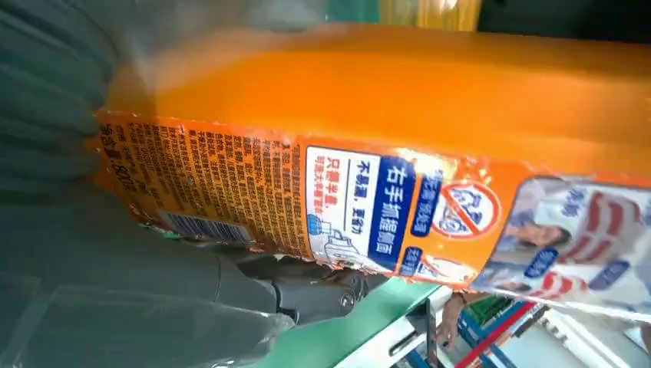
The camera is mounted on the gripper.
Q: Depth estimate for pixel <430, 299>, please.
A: 0.896m
